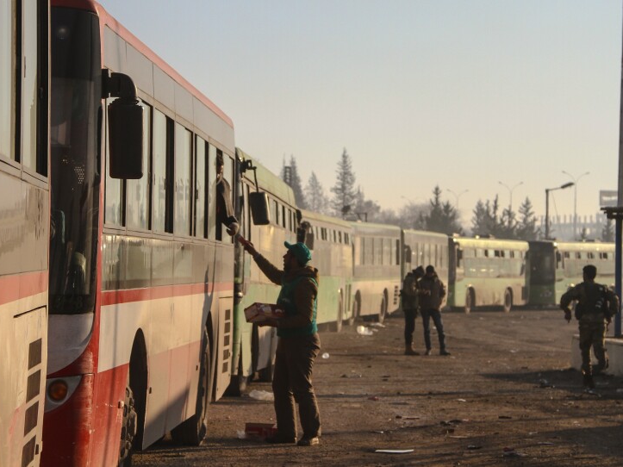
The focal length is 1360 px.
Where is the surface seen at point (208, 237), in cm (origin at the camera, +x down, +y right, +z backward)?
(4, -96, -1257)

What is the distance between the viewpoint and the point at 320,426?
48.3 ft

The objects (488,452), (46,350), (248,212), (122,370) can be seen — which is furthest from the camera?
(248,212)

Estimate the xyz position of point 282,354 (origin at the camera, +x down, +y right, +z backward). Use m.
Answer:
(1.19, -0.29, -13.38)

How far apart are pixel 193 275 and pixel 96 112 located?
375cm

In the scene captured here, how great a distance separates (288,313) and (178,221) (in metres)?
2.53

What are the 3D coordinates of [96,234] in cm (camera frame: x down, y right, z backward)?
(1, -124, -780)

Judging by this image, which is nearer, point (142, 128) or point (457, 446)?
point (142, 128)

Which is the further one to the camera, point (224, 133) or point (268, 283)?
point (268, 283)

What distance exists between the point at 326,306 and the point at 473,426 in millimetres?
21368

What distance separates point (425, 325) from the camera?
28388 mm

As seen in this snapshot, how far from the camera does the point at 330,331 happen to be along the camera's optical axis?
39.9 metres

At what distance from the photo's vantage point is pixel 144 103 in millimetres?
9384

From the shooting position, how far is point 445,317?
2101 inches

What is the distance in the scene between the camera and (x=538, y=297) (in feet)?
214

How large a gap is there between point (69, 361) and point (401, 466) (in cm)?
459

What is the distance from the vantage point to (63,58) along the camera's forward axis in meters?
7.86

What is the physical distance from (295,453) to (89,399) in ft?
16.8

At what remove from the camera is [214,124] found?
13.2 meters

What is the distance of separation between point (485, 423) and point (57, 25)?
8778 millimetres

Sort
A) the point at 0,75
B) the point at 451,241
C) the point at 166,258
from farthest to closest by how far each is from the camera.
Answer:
1. the point at 451,241
2. the point at 166,258
3. the point at 0,75

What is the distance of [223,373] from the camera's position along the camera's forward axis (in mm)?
13970

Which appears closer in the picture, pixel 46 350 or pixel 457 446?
pixel 46 350
